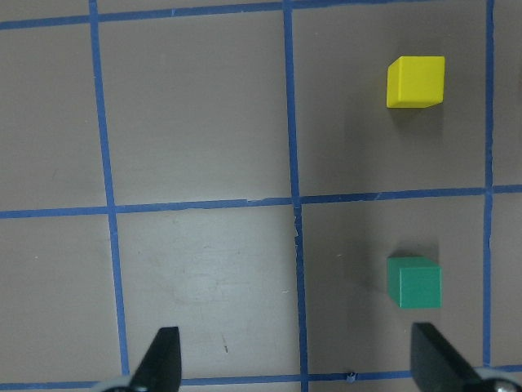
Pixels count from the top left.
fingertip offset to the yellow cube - Right by 15.5 cm; up by 16.0 cm; forward by 27.9 cm.
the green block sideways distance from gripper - Right by 15.9 cm.
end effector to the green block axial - 27.2 cm.
